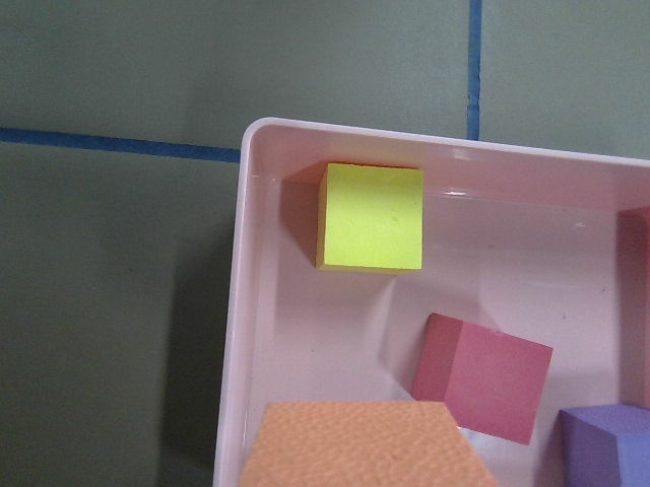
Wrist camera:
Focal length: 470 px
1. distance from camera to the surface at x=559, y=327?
approx. 365 mm
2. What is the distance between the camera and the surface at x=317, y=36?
approx. 363 mm
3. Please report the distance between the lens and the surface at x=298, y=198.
approx. 350 mm
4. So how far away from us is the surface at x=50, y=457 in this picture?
approx. 320 mm
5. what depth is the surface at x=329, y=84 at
approx. 361 mm
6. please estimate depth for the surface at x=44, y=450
approx. 320 mm
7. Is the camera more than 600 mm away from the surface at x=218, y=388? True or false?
false
